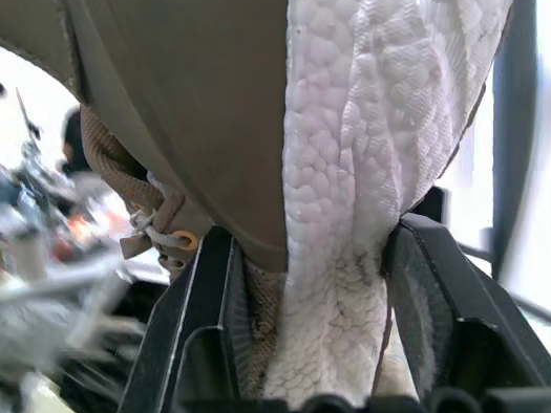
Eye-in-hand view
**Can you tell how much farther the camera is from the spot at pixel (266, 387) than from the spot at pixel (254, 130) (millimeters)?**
Approximately 30 mm.

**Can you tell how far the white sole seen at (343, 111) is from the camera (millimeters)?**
About 68 mm from the camera.

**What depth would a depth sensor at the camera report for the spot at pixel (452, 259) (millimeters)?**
Depth: 72 mm.

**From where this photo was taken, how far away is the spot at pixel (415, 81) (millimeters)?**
It's about 69 mm away.

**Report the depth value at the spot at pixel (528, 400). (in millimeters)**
55 mm.

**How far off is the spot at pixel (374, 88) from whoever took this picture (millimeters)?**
The depth is 68 mm.

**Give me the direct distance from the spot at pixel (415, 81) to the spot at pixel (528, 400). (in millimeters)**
Around 52 mm, point to point.

